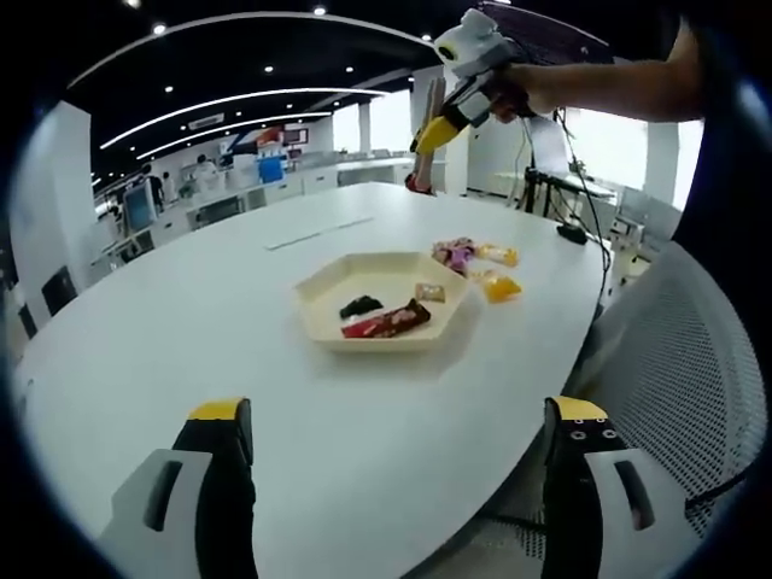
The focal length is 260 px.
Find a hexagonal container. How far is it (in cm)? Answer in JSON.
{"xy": [387, 278], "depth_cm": 38.0}
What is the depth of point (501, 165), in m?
4.056
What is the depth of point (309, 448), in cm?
16.6
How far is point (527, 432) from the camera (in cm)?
16.8
